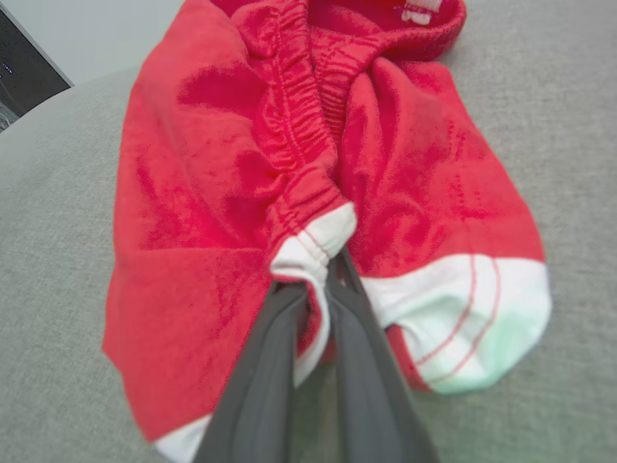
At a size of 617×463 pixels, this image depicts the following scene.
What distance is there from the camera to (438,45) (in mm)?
153

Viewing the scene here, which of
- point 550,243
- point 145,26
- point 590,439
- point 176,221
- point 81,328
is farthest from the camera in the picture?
point 145,26

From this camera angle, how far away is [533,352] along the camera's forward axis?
7.7 cm

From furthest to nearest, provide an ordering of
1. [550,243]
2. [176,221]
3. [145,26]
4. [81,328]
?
1. [145,26]
2. [81,328]
3. [176,221]
4. [550,243]

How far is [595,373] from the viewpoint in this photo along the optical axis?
0.231 ft

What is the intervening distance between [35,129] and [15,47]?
1.694 meters

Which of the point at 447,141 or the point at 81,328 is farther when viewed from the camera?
the point at 81,328

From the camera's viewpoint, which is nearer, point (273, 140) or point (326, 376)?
point (326, 376)

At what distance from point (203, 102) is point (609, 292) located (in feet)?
0.462

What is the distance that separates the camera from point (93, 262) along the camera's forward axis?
160 mm

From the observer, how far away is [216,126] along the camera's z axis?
0.111 metres

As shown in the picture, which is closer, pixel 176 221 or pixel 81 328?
pixel 176 221

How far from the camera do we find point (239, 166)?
0.107 m

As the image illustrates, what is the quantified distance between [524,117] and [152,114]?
148 mm

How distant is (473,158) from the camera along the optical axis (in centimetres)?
10.9

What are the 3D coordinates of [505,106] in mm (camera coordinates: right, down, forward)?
(84, -53, 129)

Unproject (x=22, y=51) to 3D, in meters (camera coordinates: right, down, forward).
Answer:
(-1.355, -0.850, 1.454)

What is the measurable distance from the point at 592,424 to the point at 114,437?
136 mm

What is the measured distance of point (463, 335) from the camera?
0.256ft

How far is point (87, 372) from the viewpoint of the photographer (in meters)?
0.122

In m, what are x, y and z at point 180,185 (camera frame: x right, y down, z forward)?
(-0.046, -0.017, 0.114)

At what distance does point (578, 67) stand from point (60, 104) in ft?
1.718

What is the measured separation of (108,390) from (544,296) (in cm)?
14.4
